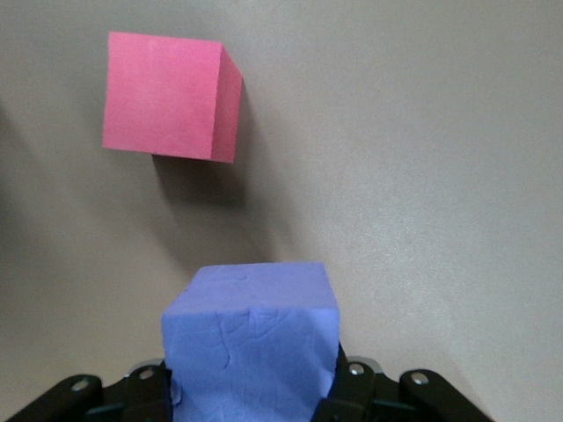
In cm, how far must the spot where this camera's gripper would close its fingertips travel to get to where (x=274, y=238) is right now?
8.6

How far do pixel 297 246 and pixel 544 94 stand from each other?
18.9cm

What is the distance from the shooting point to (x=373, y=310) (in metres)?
0.243

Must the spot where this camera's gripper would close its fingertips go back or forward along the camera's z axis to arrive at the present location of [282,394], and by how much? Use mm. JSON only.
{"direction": "back", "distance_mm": 46}

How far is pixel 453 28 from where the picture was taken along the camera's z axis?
0.216 meters

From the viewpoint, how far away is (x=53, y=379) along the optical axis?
26.2 cm

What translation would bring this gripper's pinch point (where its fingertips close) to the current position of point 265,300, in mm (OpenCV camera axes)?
(4, -29, -43)

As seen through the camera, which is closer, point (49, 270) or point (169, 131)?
point (169, 131)

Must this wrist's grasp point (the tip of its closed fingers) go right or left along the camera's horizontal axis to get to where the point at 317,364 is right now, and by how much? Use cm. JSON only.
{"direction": "right", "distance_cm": 2.2}

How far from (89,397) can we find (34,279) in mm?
197

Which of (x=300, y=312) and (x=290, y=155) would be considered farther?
(x=290, y=155)

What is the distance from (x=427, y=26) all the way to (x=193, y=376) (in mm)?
237

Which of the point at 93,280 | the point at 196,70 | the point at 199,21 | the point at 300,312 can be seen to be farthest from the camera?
the point at 93,280

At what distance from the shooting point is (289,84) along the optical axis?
226mm

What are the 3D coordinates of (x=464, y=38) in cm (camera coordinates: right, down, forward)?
(11.6, -11.2, 21.6)

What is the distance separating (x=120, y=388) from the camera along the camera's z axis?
111 millimetres

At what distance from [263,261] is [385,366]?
0.118m

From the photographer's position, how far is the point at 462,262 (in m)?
0.235

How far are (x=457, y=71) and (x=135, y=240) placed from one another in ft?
0.815

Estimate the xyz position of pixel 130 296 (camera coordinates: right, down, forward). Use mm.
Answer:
(-113, 62, 250)

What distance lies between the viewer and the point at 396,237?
235 millimetres

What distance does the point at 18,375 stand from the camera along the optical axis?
0.862ft

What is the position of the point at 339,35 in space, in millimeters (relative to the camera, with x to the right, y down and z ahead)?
(36, -115, 220)

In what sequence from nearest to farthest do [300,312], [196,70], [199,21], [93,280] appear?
[300,312]
[196,70]
[199,21]
[93,280]

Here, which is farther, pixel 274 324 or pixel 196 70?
pixel 196 70

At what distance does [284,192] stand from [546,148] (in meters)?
0.176

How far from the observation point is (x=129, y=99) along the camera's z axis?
0.570 feet
